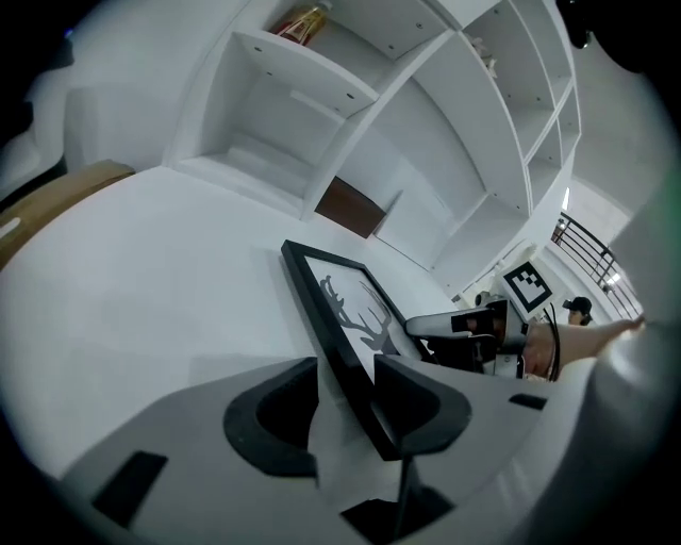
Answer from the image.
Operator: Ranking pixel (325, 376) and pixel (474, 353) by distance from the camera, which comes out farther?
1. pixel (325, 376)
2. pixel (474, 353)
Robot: 2.
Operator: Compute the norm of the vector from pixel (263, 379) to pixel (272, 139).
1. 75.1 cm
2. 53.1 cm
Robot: 2.
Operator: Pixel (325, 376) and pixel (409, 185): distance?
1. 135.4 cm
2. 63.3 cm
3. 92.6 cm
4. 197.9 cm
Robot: 2.
